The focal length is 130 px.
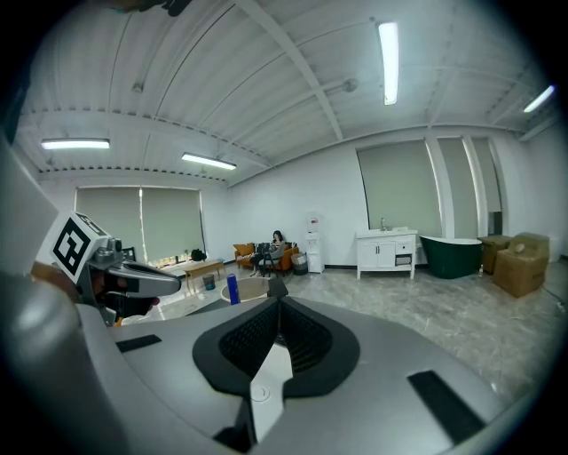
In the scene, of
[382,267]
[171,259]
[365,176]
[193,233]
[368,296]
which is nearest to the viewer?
[368,296]

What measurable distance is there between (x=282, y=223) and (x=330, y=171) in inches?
64.99

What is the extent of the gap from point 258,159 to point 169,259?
134.18 inches

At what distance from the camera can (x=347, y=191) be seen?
248.6cm

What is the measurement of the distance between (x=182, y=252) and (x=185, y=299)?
69.27 inches

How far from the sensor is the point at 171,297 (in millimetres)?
1937

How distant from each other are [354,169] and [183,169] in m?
3.97

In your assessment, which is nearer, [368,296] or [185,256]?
[368,296]

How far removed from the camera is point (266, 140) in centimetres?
237.5

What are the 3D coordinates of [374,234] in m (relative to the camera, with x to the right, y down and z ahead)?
(1.515, 0.041, 1.906)

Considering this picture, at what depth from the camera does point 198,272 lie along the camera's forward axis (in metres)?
2.42

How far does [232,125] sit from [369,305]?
3262 mm

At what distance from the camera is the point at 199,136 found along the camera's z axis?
174.3cm

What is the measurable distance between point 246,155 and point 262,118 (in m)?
0.96

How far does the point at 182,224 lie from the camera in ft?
10.56

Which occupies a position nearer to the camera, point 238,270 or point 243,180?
point 238,270

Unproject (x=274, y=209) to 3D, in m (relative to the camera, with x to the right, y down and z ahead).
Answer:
(-0.166, -0.581, 3.457)

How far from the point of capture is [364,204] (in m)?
2.34

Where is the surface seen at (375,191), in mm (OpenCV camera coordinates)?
(1834, -776, 2224)

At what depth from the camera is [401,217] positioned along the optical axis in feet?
6.58

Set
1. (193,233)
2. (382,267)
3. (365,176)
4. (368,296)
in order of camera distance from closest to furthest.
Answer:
1. (368,296)
2. (382,267)
3. (365,176)
4. (193,233)

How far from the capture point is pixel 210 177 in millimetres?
3632
